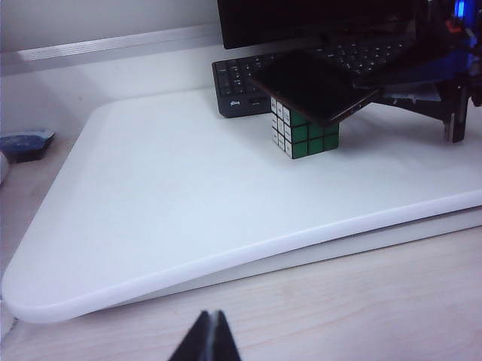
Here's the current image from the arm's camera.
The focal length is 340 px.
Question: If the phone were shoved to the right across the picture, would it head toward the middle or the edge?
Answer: The edge

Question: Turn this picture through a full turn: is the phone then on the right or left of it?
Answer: Right

